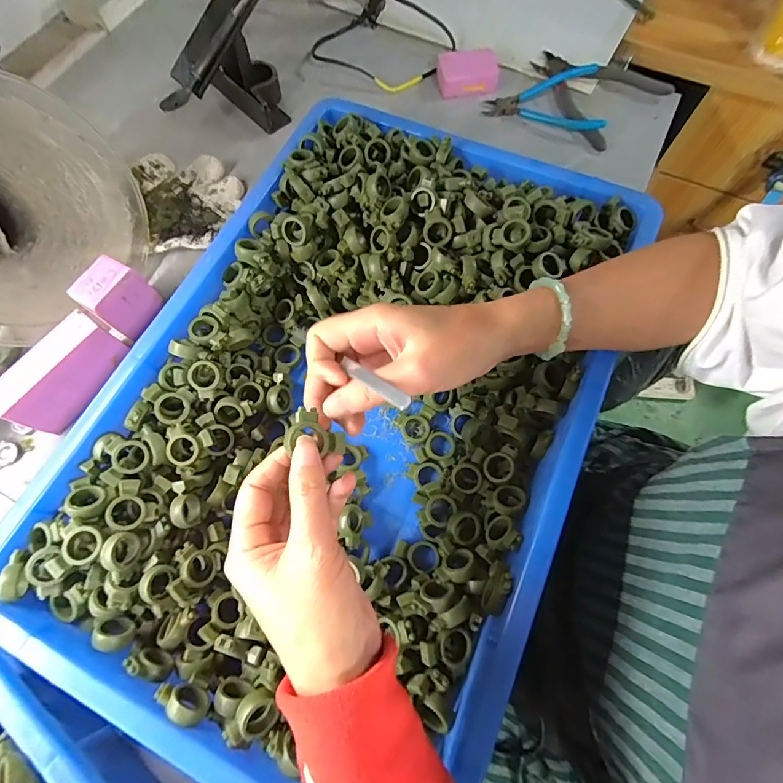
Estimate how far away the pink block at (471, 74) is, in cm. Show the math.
Endpoints: (436, 74), (499, 74)
Real span ≈ 8.6 cm
Span in the image = 499 - 436 = 63 px
Focal length ≈ 430 px
Depth = focal length × real span / span in the image = 430 × 8.6 / 63 = 58.7 cm
